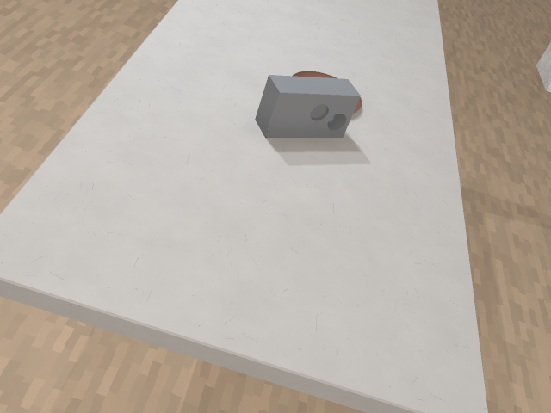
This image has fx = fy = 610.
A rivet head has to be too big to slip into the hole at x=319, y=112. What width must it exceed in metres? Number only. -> 0.03
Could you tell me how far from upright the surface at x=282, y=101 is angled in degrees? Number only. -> 0
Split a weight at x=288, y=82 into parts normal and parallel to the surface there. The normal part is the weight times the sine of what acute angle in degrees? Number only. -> 90
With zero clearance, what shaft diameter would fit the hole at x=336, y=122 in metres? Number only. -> 0.03
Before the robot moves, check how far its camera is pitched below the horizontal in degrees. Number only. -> 39
